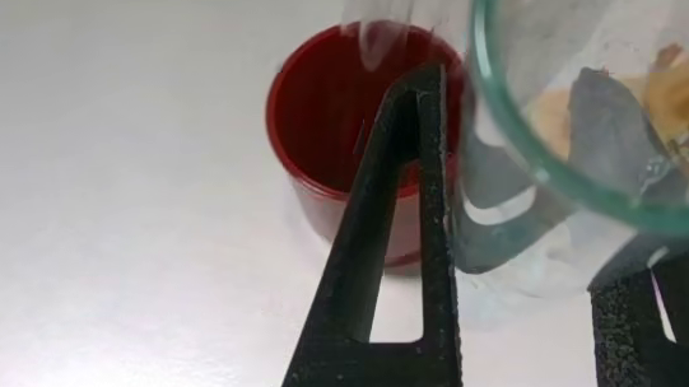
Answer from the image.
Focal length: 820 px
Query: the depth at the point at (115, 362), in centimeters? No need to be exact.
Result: 39 cm
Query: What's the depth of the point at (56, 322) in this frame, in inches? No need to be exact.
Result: 16 in
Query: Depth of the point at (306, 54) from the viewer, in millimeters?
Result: 330 mm
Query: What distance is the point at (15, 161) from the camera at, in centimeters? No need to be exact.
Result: 44 cm
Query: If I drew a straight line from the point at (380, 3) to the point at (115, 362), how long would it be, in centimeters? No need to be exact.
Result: 20 cm
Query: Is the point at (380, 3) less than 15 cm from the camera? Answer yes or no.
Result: no
